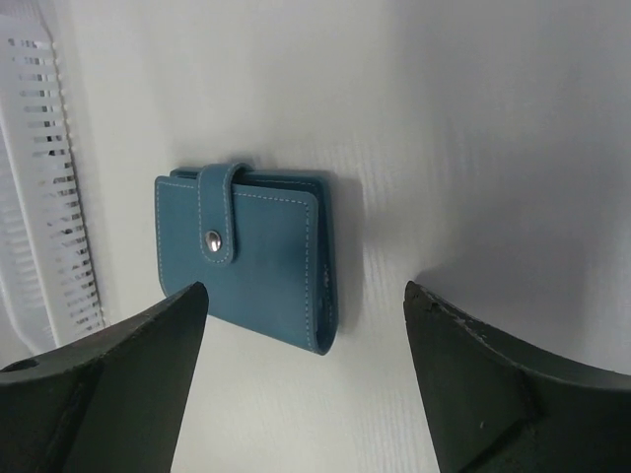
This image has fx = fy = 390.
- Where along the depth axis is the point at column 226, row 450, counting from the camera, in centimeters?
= 27.0
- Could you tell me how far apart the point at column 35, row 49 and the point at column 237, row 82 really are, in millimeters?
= 166
